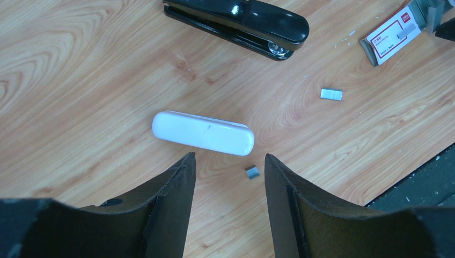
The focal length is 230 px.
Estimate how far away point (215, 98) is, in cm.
27.4
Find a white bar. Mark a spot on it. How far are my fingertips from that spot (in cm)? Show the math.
Where the fingertips would meet: at (229, 158), depth: about 14.9 cm
White bar: at (201, 131), depth: about 23.0 cm
Forward = object depth - fingertip depth = 23.0 - 14.9 = 8.1 cm
Right of the fingertips: about -2.8 cm
Down from the fingertips: about -1.7 cm
Straight-line distance = sqrt(forward^2 + right^2 + down^2) = sqrt(8.1^2 + (-2.8)^2 + (-1.7)^2) = 8.7 cm
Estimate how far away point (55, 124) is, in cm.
25.4
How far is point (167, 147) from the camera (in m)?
0.27
